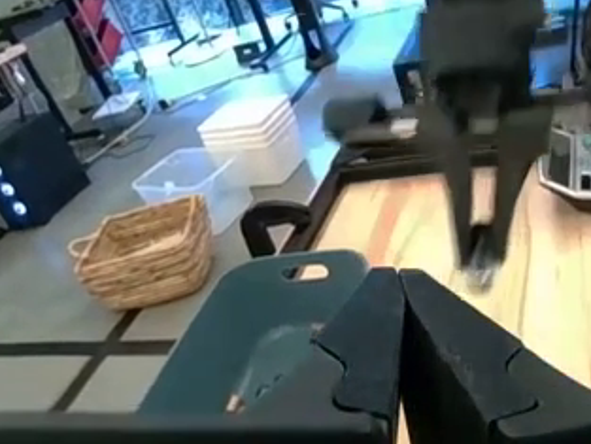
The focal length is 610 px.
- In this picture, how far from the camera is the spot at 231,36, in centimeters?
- The camera is 490.8 cm from the spot at 231,36.
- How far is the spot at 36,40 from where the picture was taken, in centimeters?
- 413.4 cm from the camera.
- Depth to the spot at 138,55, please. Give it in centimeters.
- Approximately 506.1 cm.
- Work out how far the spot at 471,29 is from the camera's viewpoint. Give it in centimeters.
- The spot at 471,29 sits about 30.6 cm away.
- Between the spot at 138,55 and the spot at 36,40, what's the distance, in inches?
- Best guess: 40.8 in.
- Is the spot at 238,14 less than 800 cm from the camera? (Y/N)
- Y
